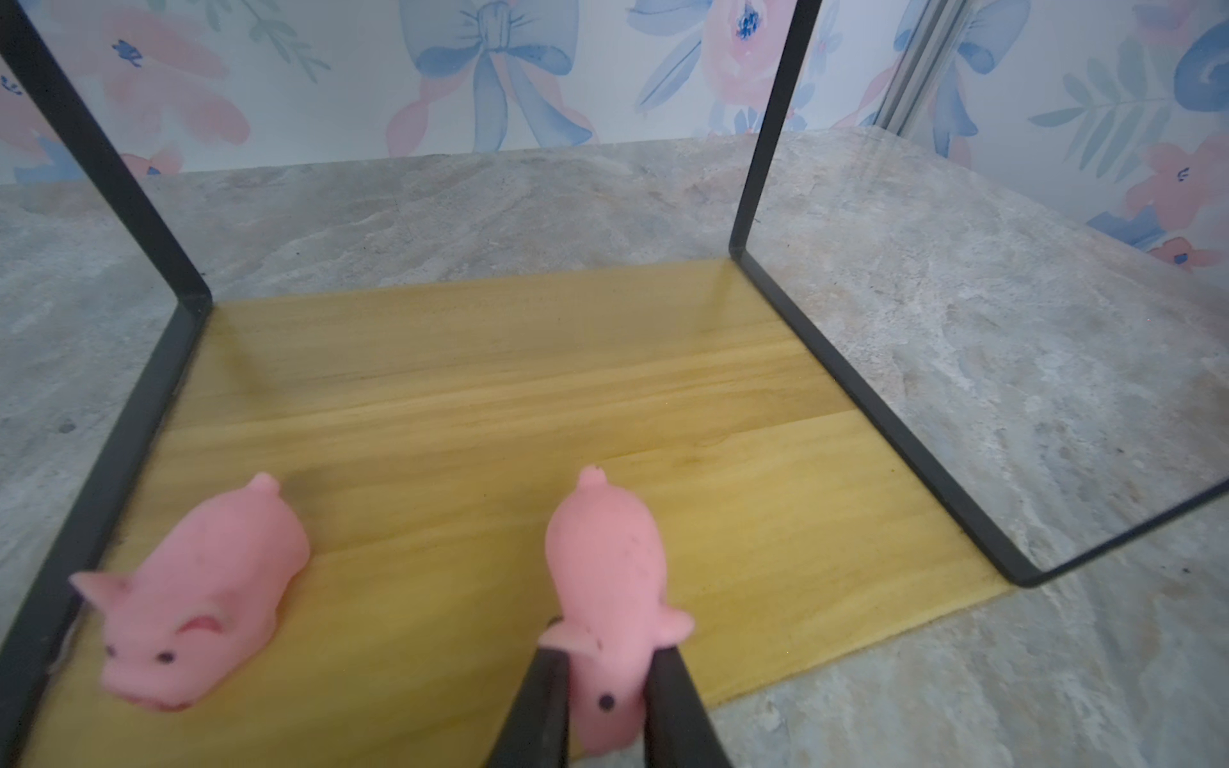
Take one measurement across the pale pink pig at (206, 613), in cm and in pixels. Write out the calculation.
Actual size: about 3.4 cm
Edges: (164, 538), (236, 666)
Apparent size = sqrt((236 - 164)^2 + (666 - 538)^2) = 147 px
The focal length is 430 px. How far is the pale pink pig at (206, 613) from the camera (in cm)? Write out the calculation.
Distance from the camera = focal length * actual size / apparent size = 430 * 3.4 / 147 = 9.9 cm
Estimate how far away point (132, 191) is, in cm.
16.2
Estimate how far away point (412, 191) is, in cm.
31.3
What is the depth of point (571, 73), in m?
0.390
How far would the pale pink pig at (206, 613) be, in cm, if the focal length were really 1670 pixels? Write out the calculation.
Distance from the camera = focal length * actual size / apparent size = 1670 * 3.4 / 147 = 38.6 cm
